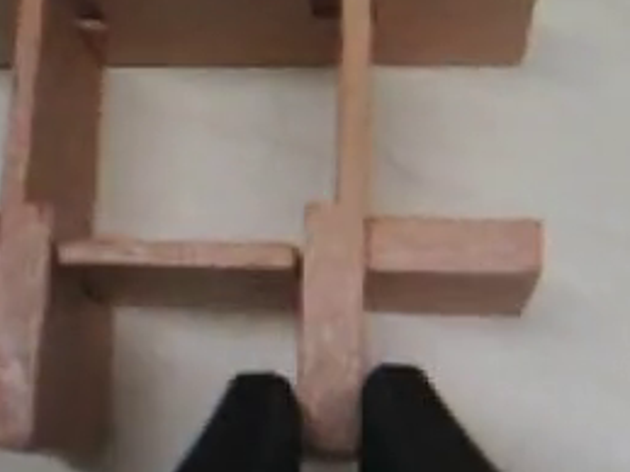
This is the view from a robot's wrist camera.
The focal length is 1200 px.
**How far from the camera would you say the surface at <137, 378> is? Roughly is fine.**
about 6 in

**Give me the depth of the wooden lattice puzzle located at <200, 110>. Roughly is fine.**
about 6 in

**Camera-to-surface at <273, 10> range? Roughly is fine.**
about 6 in

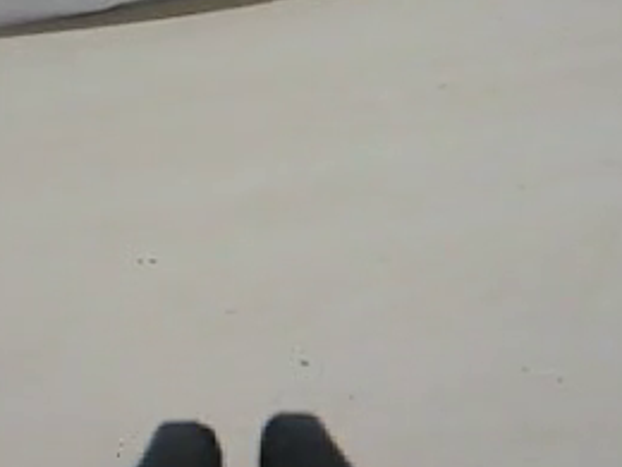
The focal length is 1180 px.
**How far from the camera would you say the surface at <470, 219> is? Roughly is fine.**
about 19 in

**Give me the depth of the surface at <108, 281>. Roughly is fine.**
about 19 in

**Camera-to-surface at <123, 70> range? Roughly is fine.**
about 25 in

